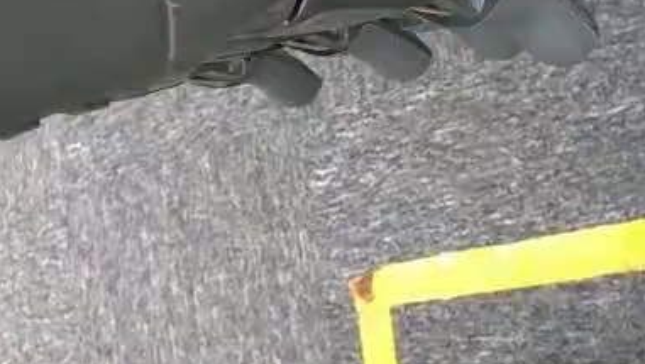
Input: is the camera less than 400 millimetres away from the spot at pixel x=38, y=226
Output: no
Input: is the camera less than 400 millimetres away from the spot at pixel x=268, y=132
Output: no
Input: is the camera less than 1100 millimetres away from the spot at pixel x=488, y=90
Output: yes
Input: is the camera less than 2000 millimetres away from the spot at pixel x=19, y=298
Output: yes
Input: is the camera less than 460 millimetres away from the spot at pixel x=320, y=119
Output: no
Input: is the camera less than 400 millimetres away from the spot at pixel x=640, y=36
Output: no
